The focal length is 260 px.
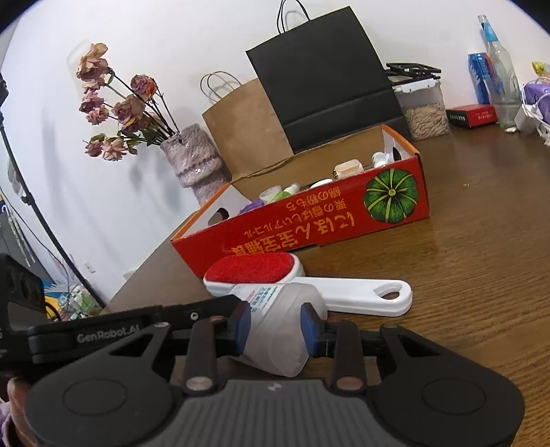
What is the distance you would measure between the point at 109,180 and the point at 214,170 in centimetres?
60.4

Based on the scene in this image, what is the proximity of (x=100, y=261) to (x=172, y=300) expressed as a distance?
1321 mm

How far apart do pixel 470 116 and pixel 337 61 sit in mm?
303

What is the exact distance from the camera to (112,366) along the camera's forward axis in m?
0.054

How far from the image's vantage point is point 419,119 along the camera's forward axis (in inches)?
16.68

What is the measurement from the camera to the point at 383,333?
83 mm

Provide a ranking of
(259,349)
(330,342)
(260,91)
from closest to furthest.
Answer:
(330,342) → (259,349) → (260,91)

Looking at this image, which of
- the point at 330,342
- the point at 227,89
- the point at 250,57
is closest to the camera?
the point at 330,342

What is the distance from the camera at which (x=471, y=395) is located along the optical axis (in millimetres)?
41

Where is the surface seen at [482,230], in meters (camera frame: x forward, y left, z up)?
(0.183, -0.193, 0.016)

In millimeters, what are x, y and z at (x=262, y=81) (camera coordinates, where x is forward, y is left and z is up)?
(470, 31, 361)

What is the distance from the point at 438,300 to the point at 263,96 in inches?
21.89

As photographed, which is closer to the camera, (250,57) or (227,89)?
(250,57)

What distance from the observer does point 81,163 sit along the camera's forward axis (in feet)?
2.910

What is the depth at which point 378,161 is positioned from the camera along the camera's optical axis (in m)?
0.363

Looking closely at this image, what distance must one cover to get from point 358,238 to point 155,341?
0.239 meters

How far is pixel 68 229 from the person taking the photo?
4.061 feet

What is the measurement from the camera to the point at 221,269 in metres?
0.294

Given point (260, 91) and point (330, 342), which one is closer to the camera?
point (330, 342)

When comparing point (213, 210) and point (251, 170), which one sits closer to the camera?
point (213, 210)

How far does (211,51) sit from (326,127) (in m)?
0.399

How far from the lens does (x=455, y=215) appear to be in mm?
218

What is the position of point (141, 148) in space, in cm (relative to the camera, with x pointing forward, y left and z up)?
(77.2, 48.1, 35.3)
